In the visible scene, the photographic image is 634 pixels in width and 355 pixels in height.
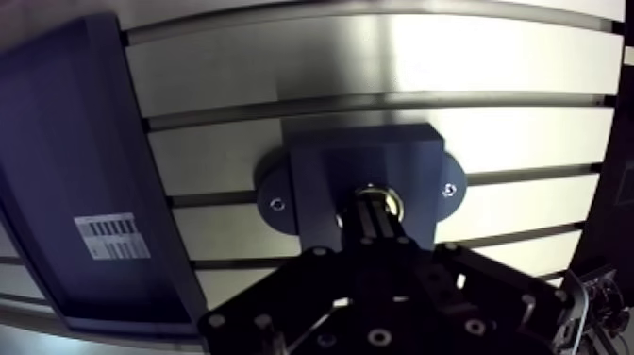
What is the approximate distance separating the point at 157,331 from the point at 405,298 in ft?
0.64

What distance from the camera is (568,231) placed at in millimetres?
222

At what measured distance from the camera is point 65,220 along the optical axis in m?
0.21

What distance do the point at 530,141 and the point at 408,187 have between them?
0.298 feet

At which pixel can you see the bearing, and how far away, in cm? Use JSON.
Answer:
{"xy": [388, 194], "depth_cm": 17.2}

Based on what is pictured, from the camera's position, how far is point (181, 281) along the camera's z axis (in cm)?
21.2

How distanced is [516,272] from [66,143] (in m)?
0.24

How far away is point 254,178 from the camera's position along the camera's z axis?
20.0 cm

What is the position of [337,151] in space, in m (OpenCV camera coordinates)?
(0.015, -0.014, 0.166)

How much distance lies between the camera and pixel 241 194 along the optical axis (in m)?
0.21

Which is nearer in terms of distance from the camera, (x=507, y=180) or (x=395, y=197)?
(x=395, y=197)

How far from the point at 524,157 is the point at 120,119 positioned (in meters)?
0.23

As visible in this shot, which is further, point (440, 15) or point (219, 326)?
point (440, 15)

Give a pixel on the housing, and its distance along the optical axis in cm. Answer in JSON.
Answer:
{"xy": [321, 165], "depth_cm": 16.9}

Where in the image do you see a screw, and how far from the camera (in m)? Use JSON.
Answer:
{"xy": [276, 203], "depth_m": 0.198}

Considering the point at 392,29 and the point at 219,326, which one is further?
the point at 392,29

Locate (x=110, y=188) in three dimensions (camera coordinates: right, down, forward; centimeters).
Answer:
(-11.6, 0.4, 19.7)

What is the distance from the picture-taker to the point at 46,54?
0.16 metres

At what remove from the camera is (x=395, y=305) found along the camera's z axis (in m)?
0.10

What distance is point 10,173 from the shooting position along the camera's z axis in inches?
7.57
